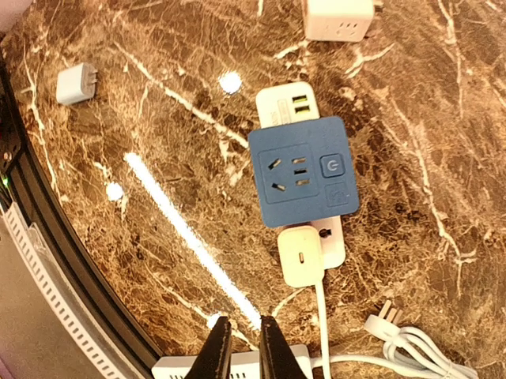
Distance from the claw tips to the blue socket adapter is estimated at ten centimetres.
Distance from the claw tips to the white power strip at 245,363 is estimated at three centimetres.
